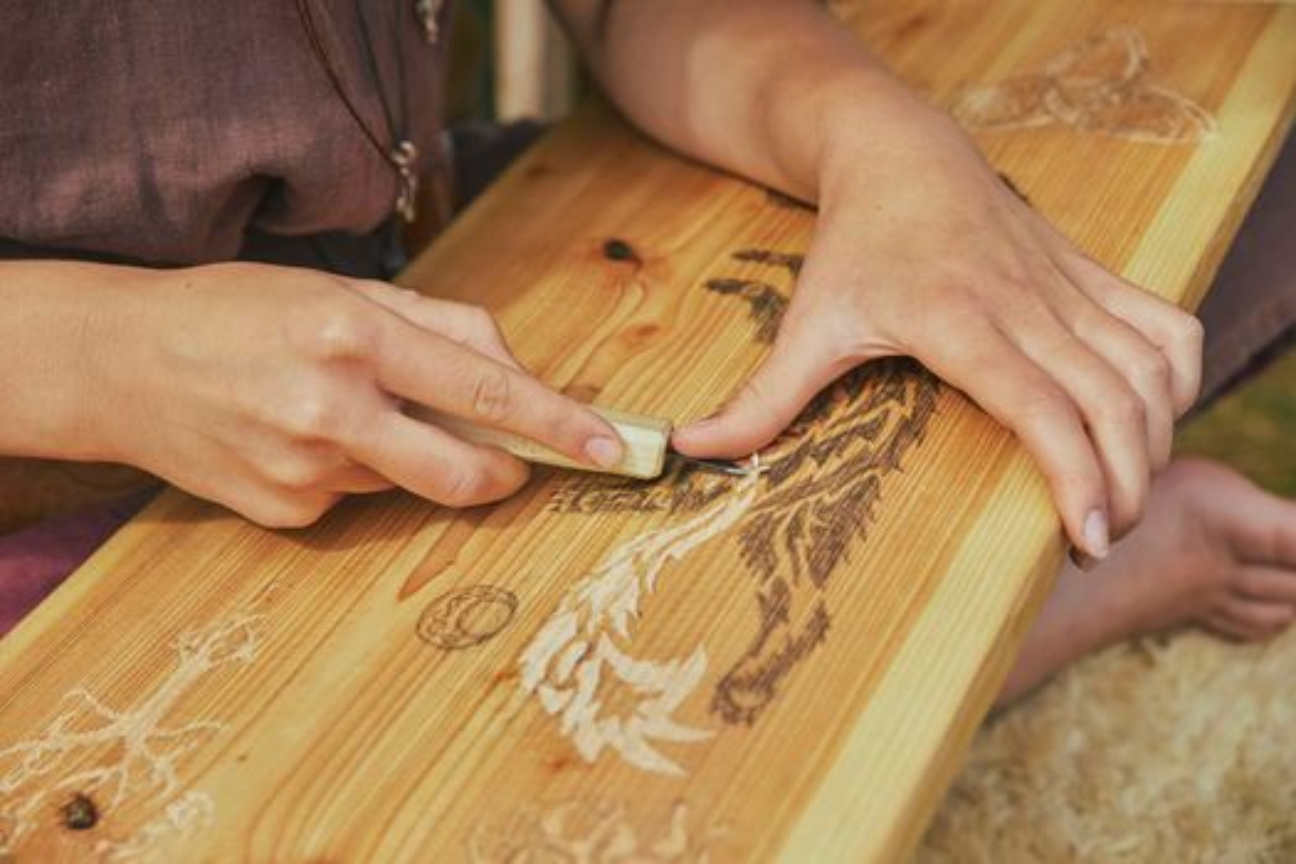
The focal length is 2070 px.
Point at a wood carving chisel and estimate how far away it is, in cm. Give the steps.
Position in the image: (628, 428)
Edge pixels: (413, 413), (746, 467)
Span in pixels = √((746 − 413)² + (467 − 413)²) = 337 px
Actual span ≈ 10.5 cm
Distance = focal length × actual span ÷ span in pixels = 2070 × 10.5 ÷ 337 = 64.5 cm
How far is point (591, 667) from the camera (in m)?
0.60
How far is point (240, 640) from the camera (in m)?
0.62
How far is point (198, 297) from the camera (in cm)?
63.1
